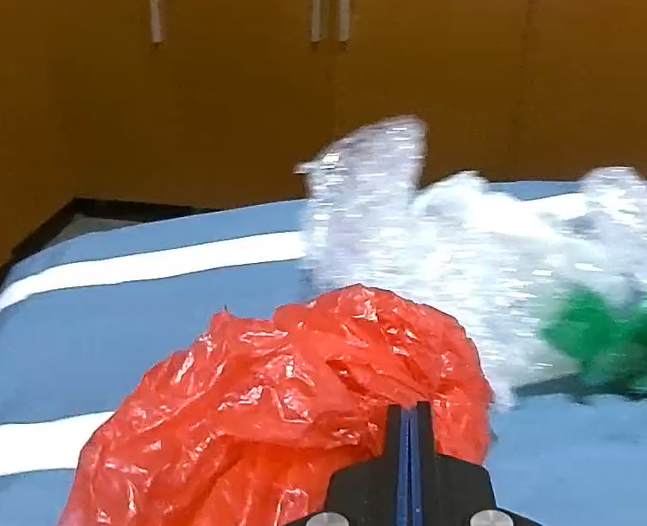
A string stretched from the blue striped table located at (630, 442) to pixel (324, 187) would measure 20 cm.
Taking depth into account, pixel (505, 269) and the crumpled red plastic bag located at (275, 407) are 17 cm apart.
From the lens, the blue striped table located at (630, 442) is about 19 cm away.
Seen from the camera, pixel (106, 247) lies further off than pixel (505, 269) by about 8 cm.
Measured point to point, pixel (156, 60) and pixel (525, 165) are 86 cm apart.
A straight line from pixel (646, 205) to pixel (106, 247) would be 35 cm long.
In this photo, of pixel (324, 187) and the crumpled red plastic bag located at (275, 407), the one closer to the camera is the crumpled red plastic bag located at (275, 407).
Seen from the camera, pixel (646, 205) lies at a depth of 28 cm.
